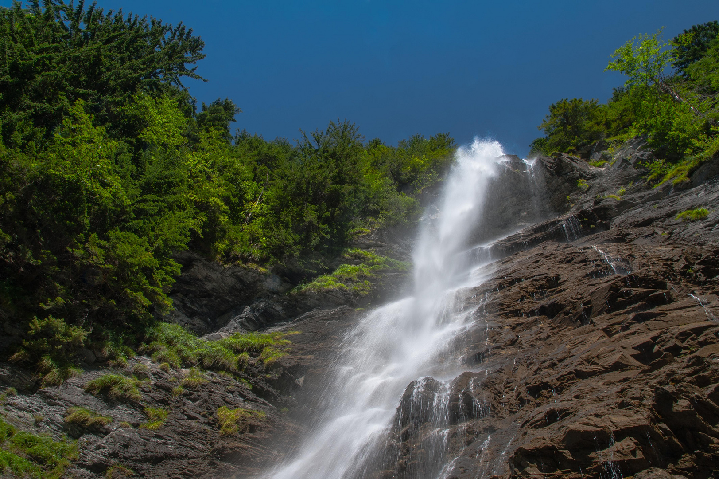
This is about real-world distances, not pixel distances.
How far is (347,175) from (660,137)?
19.2 m

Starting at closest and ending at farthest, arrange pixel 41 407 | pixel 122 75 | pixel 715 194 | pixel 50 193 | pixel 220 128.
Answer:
pixel 41 407 < pixel 50 193 < pixel 715 194 < pixel 122 75 < pixel 220 128

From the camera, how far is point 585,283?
11805 millimetres

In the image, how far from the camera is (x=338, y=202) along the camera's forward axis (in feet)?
73.6

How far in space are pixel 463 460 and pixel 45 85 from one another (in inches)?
725

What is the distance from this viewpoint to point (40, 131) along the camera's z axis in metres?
11.1

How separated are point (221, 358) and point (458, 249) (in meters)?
19.4

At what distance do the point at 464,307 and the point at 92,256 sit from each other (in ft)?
45.7

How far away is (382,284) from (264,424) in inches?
427

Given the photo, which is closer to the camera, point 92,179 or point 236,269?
point 92,179

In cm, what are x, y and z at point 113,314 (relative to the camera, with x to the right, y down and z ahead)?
(-822, 249, 1163)

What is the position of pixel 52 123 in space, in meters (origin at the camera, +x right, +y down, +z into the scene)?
(-12.20, -4.61, 13.85)

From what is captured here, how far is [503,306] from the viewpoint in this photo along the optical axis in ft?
43.5

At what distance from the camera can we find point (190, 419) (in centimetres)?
1048

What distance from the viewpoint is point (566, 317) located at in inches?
419

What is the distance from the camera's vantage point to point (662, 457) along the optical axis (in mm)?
5457

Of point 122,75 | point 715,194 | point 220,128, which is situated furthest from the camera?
point 220,128

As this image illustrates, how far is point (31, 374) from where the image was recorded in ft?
28.3

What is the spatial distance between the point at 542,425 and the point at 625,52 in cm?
2725

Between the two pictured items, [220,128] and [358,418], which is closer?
[358,418]

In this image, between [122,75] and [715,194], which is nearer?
[715,194]

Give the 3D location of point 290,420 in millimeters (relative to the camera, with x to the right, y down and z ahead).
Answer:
(-2472, 6473, 12453)

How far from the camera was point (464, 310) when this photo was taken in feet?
50.2
